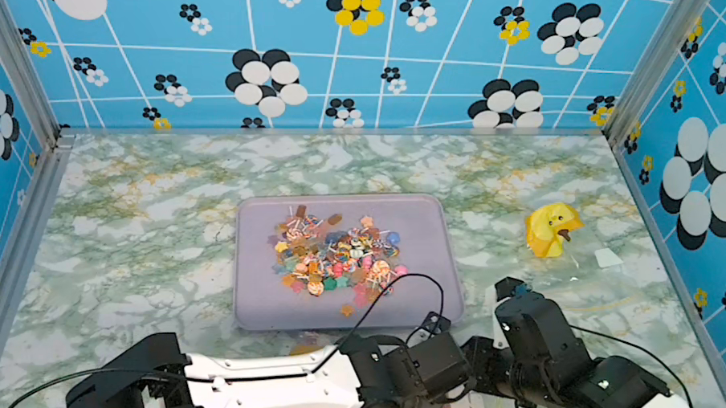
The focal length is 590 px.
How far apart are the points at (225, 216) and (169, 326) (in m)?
0.231
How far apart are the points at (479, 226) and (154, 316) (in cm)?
59.9
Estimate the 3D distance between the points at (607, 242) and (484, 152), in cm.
28.1
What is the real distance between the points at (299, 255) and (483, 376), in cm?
38.5
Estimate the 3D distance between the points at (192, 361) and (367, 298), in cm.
54.1
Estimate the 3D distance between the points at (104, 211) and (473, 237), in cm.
68.1
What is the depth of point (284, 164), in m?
1.179
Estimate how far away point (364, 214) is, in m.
1.089
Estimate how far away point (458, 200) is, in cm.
112.0
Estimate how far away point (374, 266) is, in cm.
100.2
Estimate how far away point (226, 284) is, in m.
1.005
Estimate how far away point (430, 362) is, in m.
0.623
